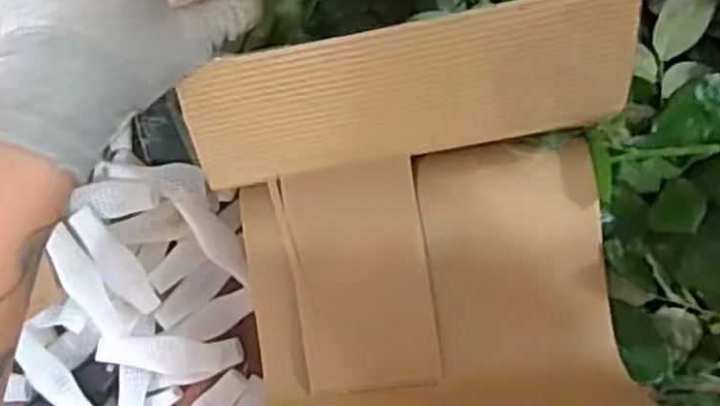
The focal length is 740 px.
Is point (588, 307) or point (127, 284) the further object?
point (127, 284)

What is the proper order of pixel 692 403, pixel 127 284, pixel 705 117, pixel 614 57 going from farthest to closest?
pixel 127 284, pixel 705 117, pixel 692 403, pixel 614 57

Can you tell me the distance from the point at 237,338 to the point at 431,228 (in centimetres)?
18.3

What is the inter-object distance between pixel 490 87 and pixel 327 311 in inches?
6.68

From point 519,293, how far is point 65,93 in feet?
0.949

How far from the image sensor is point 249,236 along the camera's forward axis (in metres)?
0.461

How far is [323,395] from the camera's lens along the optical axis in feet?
1.483

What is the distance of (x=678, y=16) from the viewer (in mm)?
520

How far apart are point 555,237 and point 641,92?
4.41 inches

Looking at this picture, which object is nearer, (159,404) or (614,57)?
(614,57)

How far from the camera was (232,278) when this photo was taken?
0.548 meters

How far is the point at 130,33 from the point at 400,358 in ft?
0.817

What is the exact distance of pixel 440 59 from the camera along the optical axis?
0.358 meters

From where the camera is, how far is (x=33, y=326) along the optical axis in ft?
1.781

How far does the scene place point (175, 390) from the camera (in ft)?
1.817

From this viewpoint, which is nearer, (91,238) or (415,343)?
(415,343)

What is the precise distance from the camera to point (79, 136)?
0.293 m

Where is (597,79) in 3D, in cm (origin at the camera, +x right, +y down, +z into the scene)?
(10.8, -5.6, 36.9)

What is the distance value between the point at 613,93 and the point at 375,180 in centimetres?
14.1

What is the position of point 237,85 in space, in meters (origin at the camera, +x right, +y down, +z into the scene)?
(-0.059, -0.056, 0.355)

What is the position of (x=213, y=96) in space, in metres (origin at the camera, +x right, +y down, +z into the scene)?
(-0.071, -0.051, 0.354)

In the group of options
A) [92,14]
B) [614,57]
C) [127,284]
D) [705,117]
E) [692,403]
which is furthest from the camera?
[127,284]

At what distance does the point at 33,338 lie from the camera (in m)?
0.541
